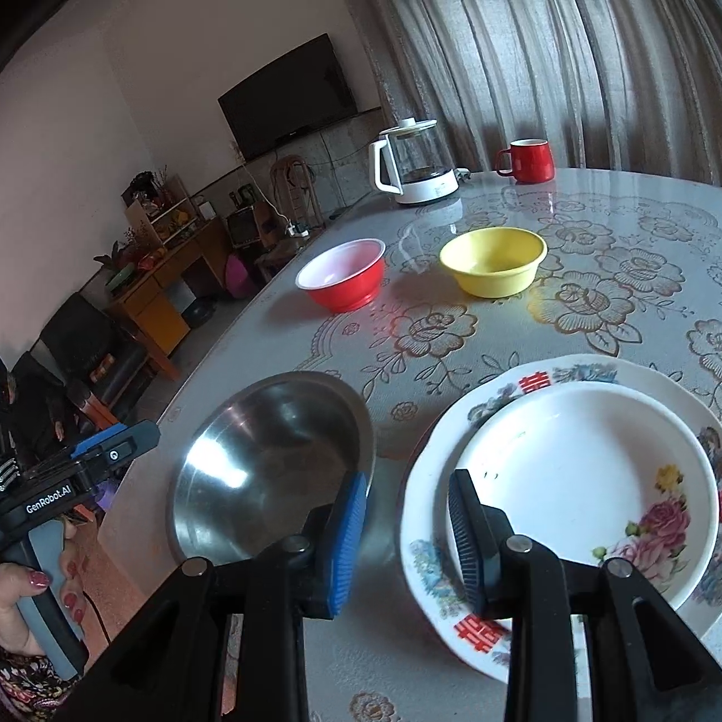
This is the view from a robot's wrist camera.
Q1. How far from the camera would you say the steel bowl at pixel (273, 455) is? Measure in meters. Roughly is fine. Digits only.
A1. 0.27

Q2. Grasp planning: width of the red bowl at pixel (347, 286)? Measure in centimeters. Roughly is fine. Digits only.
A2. 9

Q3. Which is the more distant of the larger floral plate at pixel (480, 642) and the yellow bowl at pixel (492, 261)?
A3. yellow bowl

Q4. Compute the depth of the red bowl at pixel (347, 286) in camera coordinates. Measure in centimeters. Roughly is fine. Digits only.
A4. 36

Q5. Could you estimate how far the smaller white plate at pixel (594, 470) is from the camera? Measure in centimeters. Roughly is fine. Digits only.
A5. 18

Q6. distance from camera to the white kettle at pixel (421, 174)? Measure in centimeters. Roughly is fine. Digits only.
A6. 57

